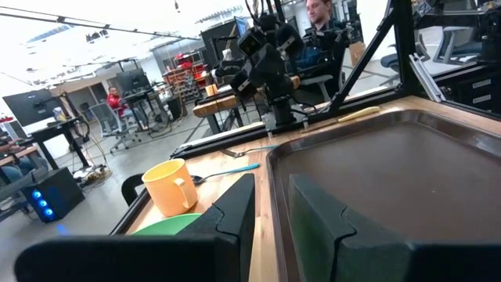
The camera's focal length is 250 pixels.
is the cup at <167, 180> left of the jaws yep
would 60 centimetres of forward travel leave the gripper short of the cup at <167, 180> nope
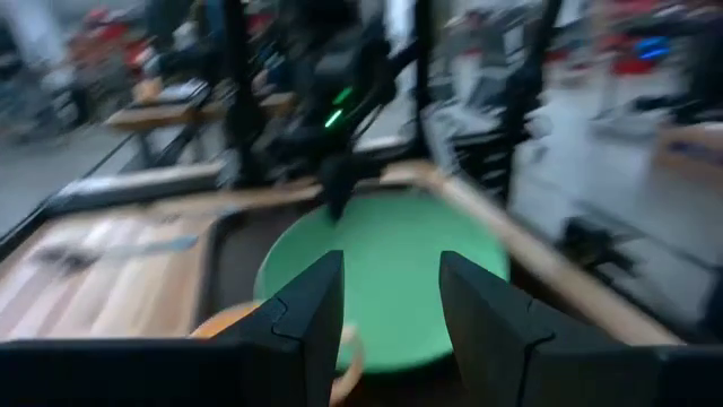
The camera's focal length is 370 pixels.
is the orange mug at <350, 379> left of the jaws yep
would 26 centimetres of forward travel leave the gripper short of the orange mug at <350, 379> nope
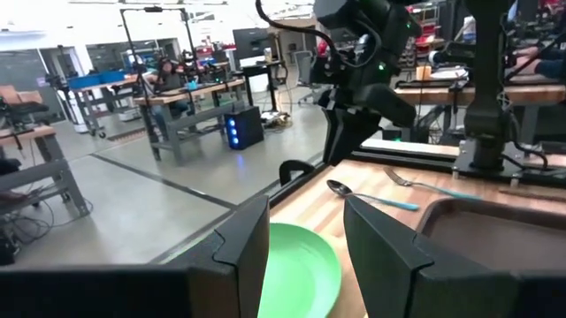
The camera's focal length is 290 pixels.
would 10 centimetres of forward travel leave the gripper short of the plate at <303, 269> yep
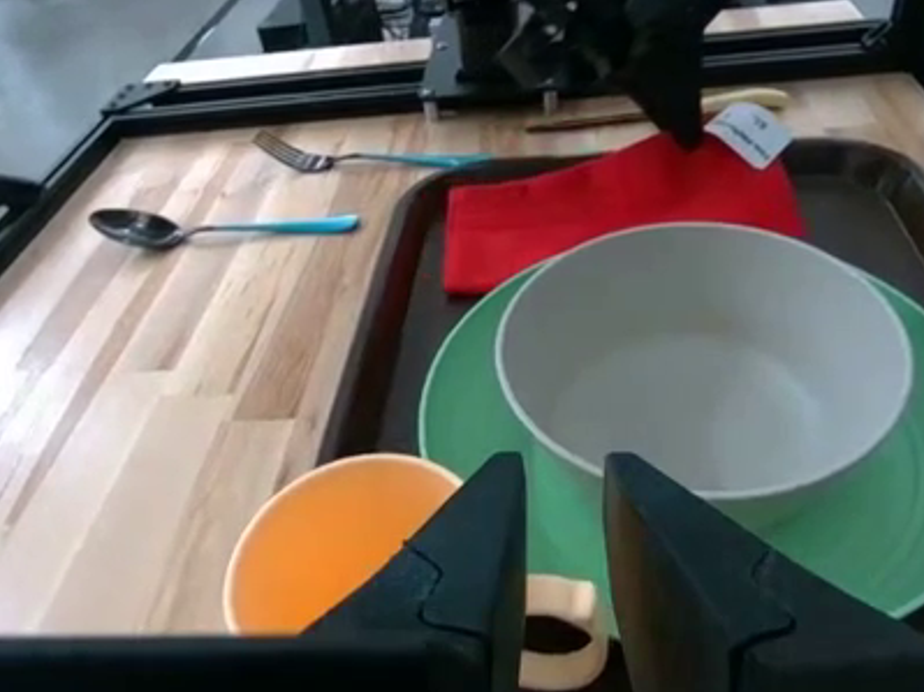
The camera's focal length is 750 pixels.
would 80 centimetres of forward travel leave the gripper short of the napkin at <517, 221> nope
